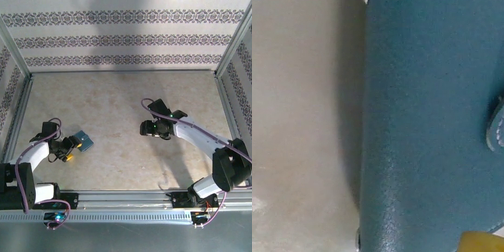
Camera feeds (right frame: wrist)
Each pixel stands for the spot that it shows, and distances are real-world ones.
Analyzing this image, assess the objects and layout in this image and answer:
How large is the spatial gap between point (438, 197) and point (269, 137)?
0.052 m

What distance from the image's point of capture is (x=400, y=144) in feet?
0.289

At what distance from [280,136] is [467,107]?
0.158 feet

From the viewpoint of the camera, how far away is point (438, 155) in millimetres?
99

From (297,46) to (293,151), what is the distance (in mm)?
28

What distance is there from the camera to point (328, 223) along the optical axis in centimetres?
11.4

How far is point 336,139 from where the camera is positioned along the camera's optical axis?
0.099m

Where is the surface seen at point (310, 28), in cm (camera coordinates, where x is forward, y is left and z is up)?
(7.8, 1.5, 2.1)

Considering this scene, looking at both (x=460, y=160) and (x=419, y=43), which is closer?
(x=419, y=43)

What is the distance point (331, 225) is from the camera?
115 mm

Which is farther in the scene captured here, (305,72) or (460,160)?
(460,160)

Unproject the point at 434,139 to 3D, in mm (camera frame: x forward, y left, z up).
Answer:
(95, -14, -3)

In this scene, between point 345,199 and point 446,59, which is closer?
point 446,59

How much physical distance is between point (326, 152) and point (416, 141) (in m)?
0.025

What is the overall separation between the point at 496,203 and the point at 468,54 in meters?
0.066

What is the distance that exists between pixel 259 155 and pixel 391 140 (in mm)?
32

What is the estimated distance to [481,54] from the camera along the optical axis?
0.299 feet

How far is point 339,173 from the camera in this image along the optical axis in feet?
0.347

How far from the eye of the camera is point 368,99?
0.276ft

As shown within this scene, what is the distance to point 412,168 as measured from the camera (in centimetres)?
9.4

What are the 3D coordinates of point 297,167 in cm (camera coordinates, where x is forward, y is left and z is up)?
(9.5, 2.1, -1.1)
